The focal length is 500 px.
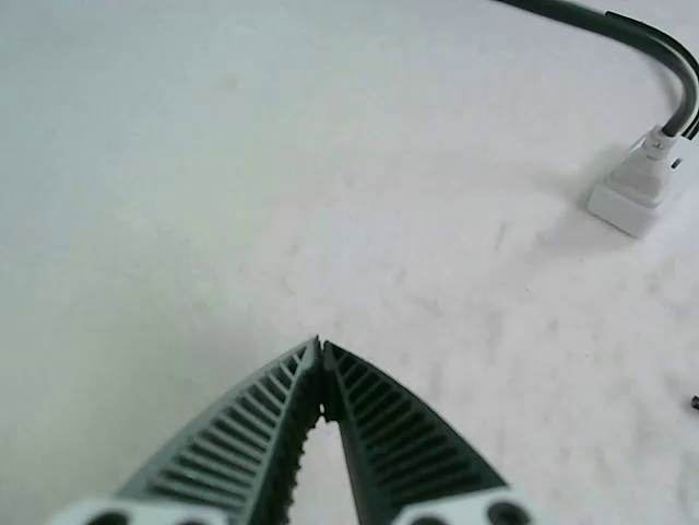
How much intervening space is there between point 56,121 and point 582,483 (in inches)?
11.81

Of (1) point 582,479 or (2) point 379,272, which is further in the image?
(2) point 379,272

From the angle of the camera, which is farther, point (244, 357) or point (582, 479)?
point (244, 357)

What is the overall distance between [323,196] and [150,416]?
0.385 ft

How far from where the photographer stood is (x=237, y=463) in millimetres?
86

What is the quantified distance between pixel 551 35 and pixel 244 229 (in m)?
0.19

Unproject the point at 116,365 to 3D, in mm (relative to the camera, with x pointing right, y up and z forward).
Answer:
(-90, -44, 201)

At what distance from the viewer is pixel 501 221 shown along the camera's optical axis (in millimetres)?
213

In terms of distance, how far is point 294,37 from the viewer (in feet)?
0.96

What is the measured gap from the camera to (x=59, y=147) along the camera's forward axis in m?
0.27

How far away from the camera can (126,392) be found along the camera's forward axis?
7.71 inches

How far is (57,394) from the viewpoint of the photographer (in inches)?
7.81

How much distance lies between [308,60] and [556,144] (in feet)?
0.46

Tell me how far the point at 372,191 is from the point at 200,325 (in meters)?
0.10

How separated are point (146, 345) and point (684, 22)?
0.31 metres

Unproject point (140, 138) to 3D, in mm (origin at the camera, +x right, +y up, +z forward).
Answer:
(-104, 62, 263)

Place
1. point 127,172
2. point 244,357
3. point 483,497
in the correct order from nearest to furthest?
point 483,497, point 244,357, point 127,172

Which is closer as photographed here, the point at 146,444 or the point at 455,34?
the point at 146,444

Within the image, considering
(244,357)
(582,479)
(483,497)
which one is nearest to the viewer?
(483,497)

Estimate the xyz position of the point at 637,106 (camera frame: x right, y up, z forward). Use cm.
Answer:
(13.9, 6.9, 23.1)

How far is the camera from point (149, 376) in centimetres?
19.8

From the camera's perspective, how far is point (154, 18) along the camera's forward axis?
0.31 metres

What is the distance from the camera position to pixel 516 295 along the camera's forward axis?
0.20m
